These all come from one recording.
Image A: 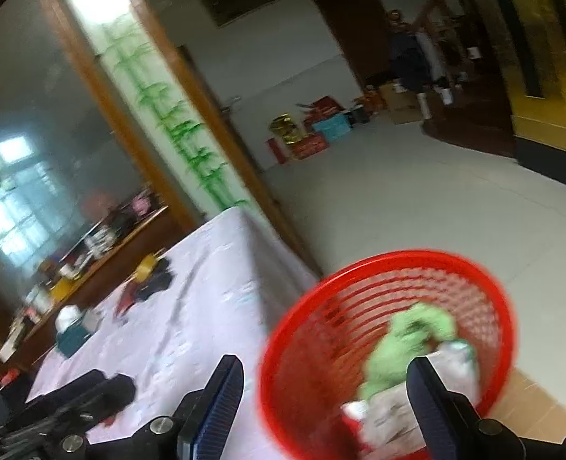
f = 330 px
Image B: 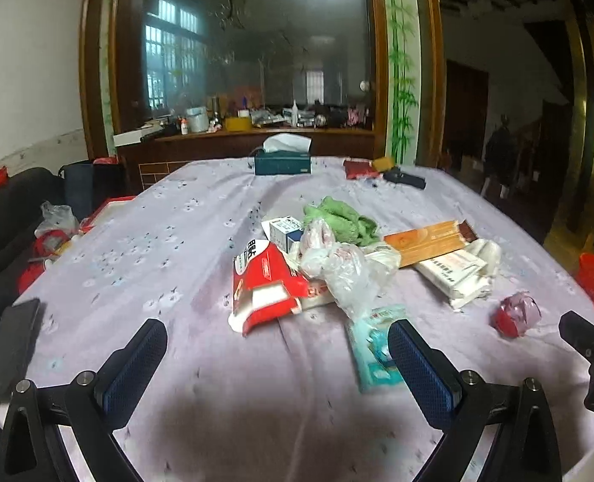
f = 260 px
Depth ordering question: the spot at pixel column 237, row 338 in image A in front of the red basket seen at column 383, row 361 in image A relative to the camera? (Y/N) N.
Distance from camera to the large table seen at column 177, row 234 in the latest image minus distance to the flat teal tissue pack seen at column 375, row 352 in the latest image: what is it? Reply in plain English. The gap is 20.2 cm.
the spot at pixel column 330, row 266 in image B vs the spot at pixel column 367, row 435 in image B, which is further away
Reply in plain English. The spot at pixel column 330, row 266 in image B is farther.
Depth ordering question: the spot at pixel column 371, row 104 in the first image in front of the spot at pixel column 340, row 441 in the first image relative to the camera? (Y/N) N.
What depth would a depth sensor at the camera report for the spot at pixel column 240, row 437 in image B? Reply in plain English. 13.5 cm or so.
